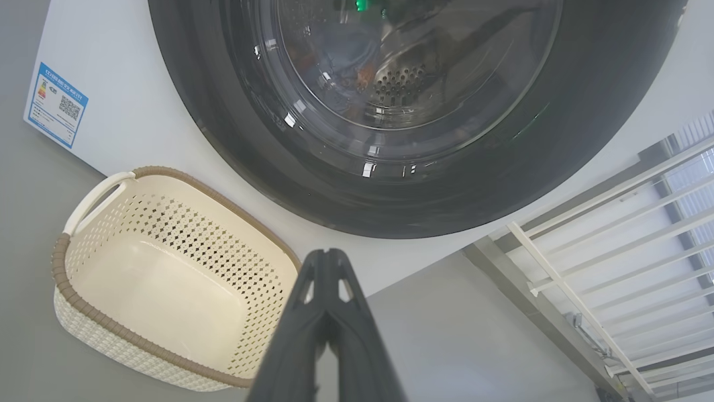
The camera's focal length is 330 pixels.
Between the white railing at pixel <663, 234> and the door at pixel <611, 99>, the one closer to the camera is the door.
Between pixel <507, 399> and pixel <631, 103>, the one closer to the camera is pixel <631, 103>.
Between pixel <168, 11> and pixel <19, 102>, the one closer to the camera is pixel <168, 11>.
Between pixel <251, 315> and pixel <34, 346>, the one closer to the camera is pixel <34, 346>.
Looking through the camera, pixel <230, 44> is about 33.2 cm away.
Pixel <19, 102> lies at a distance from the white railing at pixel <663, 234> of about 216.1 cm.
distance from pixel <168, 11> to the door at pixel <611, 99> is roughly 43.7 cm
